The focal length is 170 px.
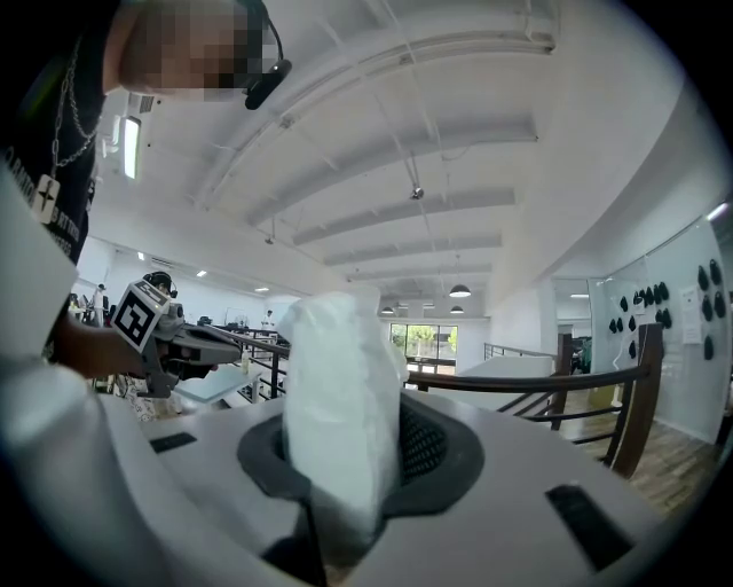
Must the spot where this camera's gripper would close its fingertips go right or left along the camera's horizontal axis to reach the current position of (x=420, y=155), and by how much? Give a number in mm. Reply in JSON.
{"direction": "right", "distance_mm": 724}

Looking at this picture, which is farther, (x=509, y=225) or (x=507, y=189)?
(x=509, y=225)

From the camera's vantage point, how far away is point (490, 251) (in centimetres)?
414.3

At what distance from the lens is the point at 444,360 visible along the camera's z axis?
6.431 metres

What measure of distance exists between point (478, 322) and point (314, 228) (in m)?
6.517

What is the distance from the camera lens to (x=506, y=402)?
1562 mm

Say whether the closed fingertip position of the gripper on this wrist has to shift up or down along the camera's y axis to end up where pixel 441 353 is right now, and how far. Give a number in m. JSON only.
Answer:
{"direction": "down", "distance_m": 2.215}

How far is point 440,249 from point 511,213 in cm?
192.3

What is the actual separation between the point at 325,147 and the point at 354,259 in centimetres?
359.5

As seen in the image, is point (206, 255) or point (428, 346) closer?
point (206, 255)

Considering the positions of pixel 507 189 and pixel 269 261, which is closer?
pixel 507 189

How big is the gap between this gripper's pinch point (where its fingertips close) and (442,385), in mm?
952

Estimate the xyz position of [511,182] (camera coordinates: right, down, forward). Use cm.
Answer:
(247.0, -194.8, 209.9)

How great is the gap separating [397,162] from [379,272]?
4354mm

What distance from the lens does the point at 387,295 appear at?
7284 millimetres

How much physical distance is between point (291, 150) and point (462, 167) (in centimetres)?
256.7

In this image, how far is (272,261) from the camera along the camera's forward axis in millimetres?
4567

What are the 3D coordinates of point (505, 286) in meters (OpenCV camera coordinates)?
(3.652, -0.304, 3.802)

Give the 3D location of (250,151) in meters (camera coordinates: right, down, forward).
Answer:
(-1.584, -2.002, 1.694)

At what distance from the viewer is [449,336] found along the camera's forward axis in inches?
253.15

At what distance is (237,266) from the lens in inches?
154.90

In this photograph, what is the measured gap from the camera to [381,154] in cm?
202.4

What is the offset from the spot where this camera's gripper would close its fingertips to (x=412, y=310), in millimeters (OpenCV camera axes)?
(1914, 451, 6737)

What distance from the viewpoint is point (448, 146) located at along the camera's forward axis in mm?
1635

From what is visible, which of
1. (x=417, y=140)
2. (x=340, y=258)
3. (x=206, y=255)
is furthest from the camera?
(x=340, y=258)

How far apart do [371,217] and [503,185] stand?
266.7 centimetres

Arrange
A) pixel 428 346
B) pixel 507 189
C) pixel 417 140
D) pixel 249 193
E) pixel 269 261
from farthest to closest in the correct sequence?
pixel 428 346
pixel 269 261
pixel 249 193
pixel 507 189
pixel 417 140
